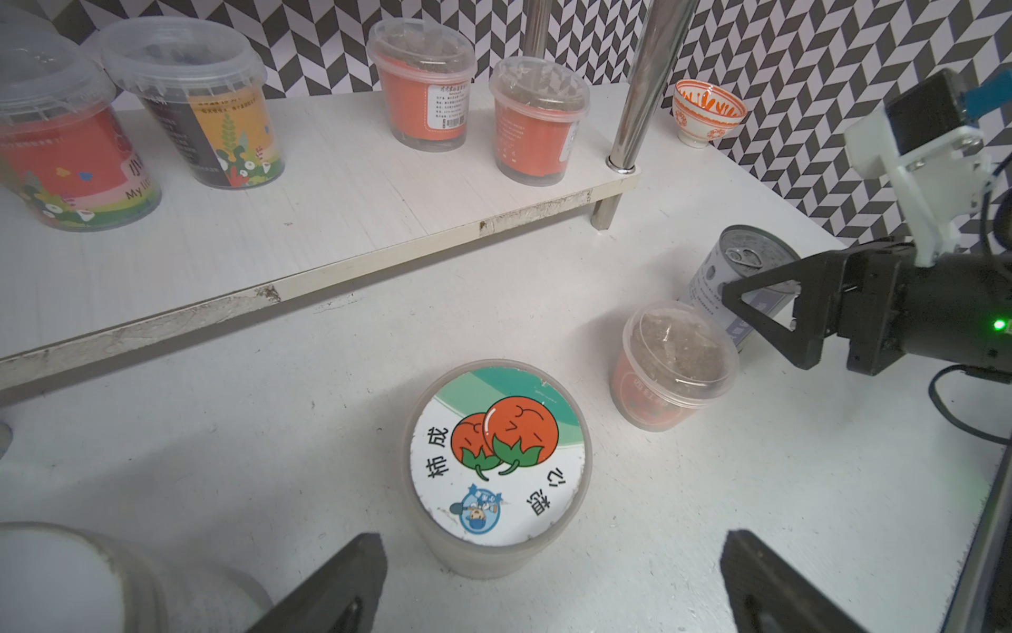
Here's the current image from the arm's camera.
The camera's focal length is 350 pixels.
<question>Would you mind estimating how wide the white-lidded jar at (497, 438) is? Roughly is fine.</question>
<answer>Looks like 8 centimetres.</answer>
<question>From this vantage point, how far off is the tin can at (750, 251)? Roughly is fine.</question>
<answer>It's about 29 centimetres away.</answer>
